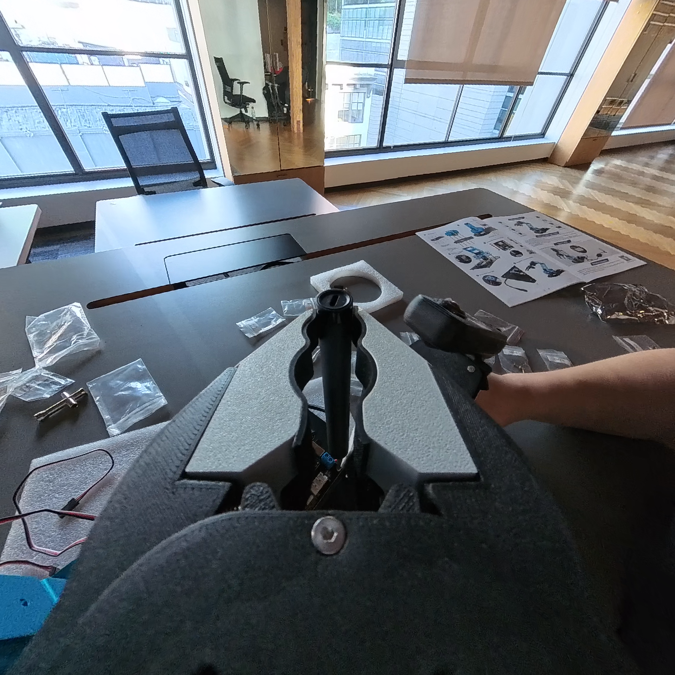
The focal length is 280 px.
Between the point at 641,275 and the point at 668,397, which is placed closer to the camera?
the point at 668,397

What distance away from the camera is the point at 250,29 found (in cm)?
204.4

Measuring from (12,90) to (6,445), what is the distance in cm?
340.2

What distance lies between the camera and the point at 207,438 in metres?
0.072

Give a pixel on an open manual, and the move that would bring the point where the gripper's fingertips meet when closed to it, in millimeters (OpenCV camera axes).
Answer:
(529, 252), offset (409, -167, 449)

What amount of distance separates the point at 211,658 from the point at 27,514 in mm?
335

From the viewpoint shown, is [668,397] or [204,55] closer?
[668,397]

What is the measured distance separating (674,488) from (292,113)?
10.392 feet

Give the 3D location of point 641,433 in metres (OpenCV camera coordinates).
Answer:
(0.327, 0.104, 0.305)

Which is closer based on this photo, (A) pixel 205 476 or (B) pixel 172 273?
(A) pixel 205 476

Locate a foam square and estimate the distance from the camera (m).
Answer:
[356,284], 0.512 m

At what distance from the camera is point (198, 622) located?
4.1 centimetres

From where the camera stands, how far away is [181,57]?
94.27 inches

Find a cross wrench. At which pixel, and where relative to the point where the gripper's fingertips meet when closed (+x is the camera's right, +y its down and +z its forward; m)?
(62, 403), offset (-0.305, 0.088, 0.162)

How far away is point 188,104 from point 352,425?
11.670 feet

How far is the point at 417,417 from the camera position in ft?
0.252

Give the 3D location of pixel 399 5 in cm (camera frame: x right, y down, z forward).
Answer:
(63.6, -338.8, 288.7)

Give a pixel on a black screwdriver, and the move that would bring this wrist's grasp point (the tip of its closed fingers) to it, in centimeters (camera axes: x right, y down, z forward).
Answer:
(334,365), offset (-0.1, 2.9, -0.4)

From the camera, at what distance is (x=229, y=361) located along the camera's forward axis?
377 millimetres

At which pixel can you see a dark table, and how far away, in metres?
[219,328], 0.417 metres

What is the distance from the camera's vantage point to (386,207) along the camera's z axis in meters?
0.763

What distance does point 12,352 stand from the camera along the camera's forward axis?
36.6 cm
